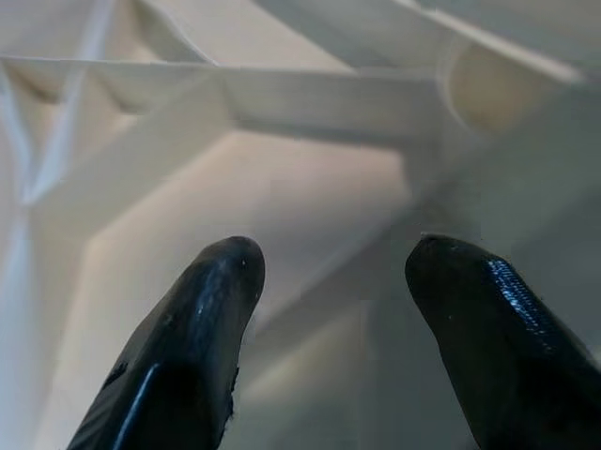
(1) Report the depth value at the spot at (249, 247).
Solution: Around 0.094m.
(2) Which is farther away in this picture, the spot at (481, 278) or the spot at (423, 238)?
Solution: The spot at (423, 238), by depth.
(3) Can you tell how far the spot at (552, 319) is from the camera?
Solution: Roughly 0.062m.
